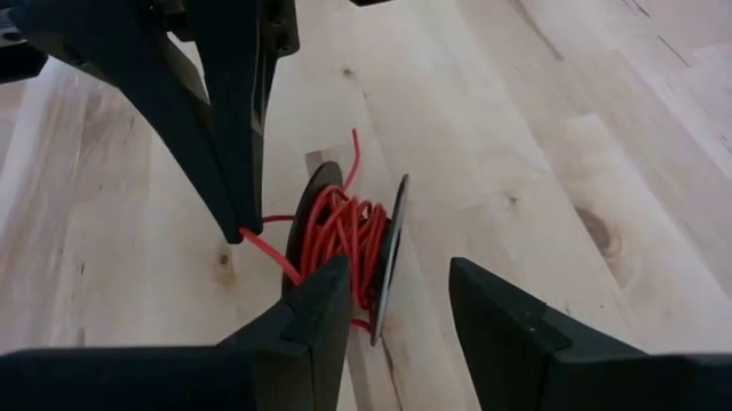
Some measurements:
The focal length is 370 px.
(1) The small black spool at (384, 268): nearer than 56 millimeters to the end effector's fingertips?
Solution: yes
